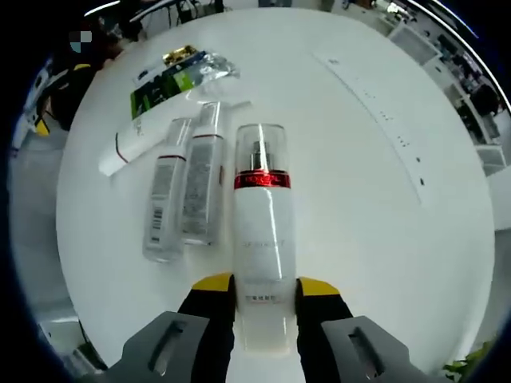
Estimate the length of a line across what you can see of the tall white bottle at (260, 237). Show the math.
Real span ≈ 3.6 cm
Edges: (233, 238), (294, 237)
Span in the image = sqrt((294 - 233)^2 + (238 - 237)^2) = 61 px
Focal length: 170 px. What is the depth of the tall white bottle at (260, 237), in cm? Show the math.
Depth = focal length * real span / span in the image = 170 * 3.6 / 61 = 10.0 cm
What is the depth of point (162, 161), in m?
0.116
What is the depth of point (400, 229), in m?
0.138
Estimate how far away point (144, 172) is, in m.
0.143
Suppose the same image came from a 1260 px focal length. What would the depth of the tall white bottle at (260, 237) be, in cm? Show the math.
Depth = focal length * real span / span in the image = 1260 * 3.6 / 61 = 74.4 cm
